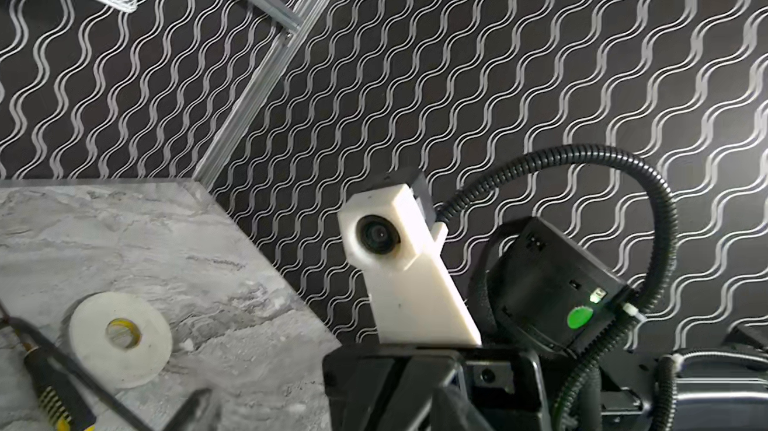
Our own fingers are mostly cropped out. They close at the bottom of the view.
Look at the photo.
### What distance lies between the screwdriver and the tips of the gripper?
The screwdriver is 38.1 centimetres away.

